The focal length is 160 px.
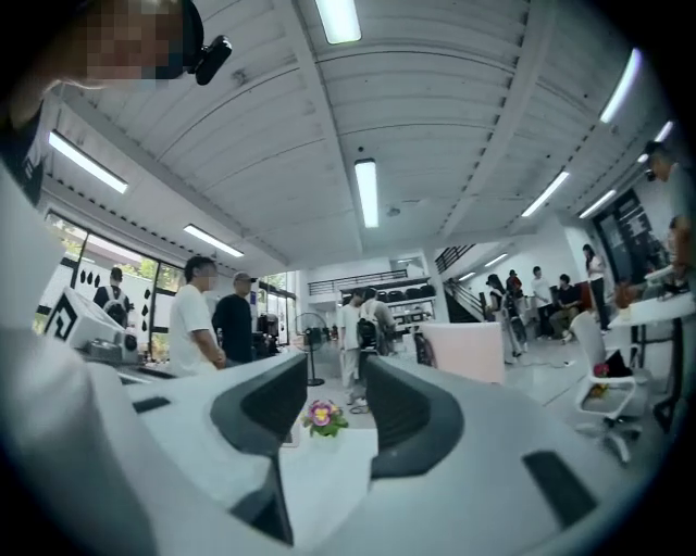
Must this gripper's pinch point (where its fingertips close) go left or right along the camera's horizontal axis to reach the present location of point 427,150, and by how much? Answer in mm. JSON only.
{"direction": "right", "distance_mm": 1046}

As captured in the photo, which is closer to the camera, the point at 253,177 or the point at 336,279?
the point at 253,177

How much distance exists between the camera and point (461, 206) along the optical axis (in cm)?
229.6

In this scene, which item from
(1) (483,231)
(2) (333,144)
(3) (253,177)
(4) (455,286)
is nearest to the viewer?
(2) (333,144)

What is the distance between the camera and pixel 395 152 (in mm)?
1551

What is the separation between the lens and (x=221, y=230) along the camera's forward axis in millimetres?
2488

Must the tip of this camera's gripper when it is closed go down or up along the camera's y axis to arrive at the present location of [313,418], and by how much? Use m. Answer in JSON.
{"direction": "down", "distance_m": 0.294}

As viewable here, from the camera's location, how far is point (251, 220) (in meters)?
2.485

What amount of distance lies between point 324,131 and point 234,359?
2250 mm

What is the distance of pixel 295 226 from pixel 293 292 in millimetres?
3047

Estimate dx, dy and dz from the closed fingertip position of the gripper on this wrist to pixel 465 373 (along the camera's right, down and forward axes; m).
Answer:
(0.166, 0.066, 0.051)

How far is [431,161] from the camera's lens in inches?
64.18

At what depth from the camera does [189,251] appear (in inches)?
117.54

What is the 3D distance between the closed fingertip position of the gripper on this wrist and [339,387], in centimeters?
312.7

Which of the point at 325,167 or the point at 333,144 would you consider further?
the point at 325,167

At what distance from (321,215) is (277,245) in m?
1.346

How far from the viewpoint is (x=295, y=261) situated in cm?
410.2

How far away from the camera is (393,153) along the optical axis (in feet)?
5.138

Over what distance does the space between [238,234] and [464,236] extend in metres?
4.698

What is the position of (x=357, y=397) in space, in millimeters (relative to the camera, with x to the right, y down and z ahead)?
(267, 1737, 2048)

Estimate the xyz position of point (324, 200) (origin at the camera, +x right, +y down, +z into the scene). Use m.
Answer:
(-0.205, -1.125, 2.248)

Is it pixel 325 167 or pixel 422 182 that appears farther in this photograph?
pixel 422 182

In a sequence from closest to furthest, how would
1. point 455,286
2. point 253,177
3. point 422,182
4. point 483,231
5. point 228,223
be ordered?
point 253,177 → point 422,182 → point 228,223 → point 483,231 → point 455,286

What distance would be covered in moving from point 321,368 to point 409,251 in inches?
133.20

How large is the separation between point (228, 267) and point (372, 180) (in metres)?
4.353

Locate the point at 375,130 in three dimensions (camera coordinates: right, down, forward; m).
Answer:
(0.373, -1.481, 1.305)

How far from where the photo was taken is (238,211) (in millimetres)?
2199
